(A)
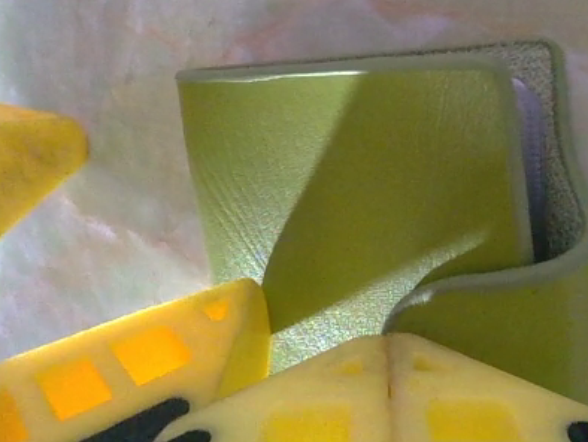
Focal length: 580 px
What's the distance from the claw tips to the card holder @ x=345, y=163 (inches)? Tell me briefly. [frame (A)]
My estimate: 1.3 inches.
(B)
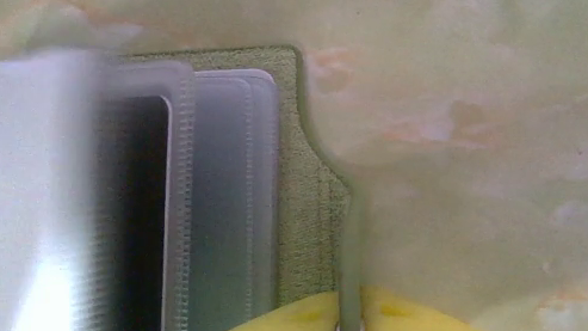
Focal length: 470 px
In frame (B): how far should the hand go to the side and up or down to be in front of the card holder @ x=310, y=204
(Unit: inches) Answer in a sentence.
That's 0.3 inches to the left and 0.7 inches up.
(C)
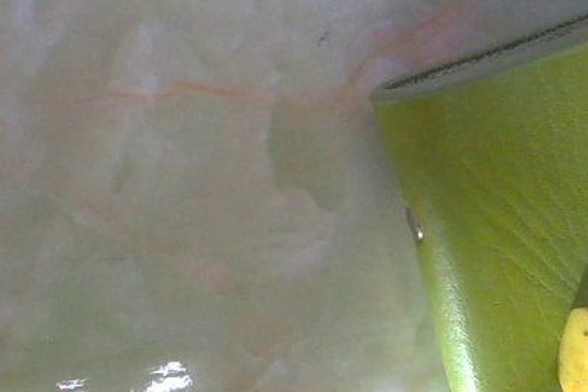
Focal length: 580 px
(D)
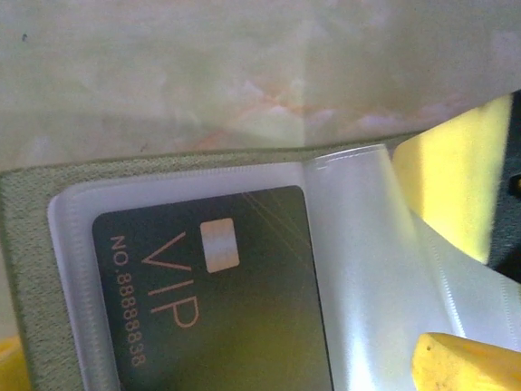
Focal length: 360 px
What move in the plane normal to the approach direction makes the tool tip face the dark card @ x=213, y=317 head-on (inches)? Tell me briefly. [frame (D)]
Just 0.2 inches to the left and 0.4 inches up.
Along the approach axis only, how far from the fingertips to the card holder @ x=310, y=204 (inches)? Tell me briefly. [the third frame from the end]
0.5 inches forward.
